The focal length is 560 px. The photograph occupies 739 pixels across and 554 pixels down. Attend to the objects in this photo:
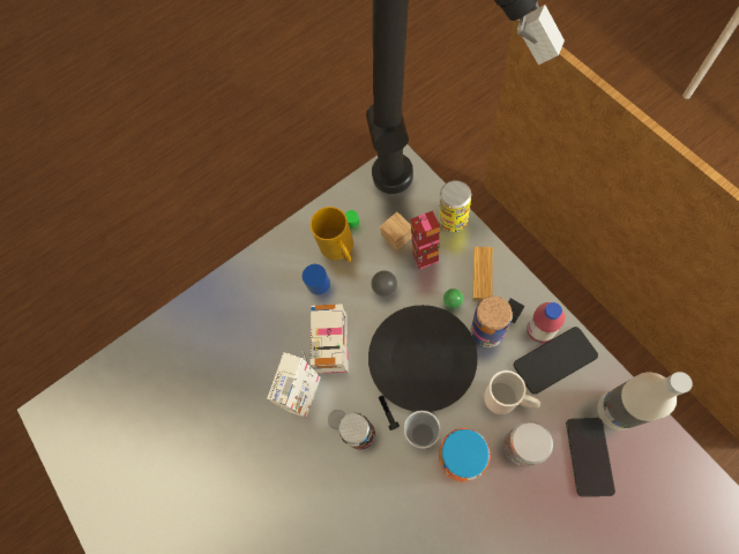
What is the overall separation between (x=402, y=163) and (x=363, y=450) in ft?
2.057

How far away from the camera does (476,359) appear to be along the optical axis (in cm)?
114.7

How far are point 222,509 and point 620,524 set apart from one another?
75.6 cm

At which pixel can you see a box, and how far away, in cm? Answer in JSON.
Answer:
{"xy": [328, 338], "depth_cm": 112.4}

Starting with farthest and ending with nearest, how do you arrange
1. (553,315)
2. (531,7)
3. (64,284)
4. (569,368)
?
(64,284), (569,368), (553,315), (531,7)

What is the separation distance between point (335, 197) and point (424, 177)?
0.217 m

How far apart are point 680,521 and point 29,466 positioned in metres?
1.871

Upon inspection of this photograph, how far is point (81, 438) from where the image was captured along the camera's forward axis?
3.898 ft

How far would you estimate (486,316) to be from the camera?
3.442 feet

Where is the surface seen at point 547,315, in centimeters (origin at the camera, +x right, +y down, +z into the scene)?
(33.4, 7.2, 105.0)

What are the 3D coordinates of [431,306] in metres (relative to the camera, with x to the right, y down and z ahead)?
(0.132, 0.063, 1.197)

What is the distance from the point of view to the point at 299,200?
208.9 centimetres

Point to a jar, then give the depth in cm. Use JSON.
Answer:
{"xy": [464, 455], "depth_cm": 95.6}

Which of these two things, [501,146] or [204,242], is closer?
[501,146]

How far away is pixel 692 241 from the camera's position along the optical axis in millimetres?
1274

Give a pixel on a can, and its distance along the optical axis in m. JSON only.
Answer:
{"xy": [528, 443], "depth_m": 0.991}

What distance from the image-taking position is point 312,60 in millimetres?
2323

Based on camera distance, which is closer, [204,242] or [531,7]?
[531,7]

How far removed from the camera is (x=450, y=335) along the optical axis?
1179 millimetres

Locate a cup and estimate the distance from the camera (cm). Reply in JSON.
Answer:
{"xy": [422, 429], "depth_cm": 112.0}

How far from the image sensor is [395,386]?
115.1 centimetres
